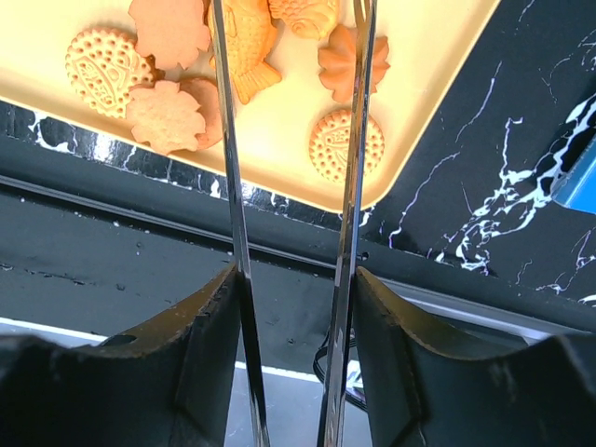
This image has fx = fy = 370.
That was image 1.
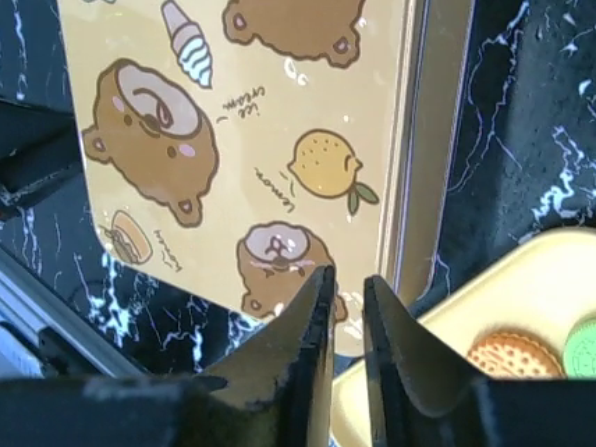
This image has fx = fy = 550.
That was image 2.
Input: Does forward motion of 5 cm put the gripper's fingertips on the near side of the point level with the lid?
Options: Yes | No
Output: Yes
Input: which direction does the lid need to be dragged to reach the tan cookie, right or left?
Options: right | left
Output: right
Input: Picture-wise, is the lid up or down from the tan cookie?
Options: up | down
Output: up
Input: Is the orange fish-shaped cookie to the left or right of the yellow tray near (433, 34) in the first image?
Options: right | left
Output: left
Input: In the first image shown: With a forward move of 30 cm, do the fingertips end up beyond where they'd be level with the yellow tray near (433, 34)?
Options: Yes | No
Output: Yes
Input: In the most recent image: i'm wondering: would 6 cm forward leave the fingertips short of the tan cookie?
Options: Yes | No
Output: No
